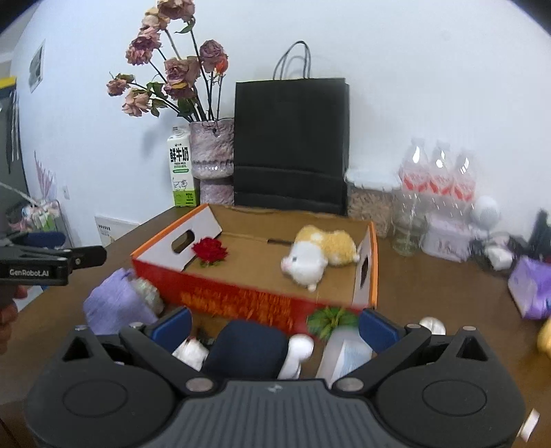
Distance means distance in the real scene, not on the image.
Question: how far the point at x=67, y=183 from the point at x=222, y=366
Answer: It comes to 1.643 meters.

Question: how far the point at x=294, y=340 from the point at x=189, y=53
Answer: It comes to 0.805 meters.

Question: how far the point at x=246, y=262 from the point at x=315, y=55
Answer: It comes to 0.508 meters.

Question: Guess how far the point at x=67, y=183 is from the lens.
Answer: It's roughly 1.159 meters from the lens.

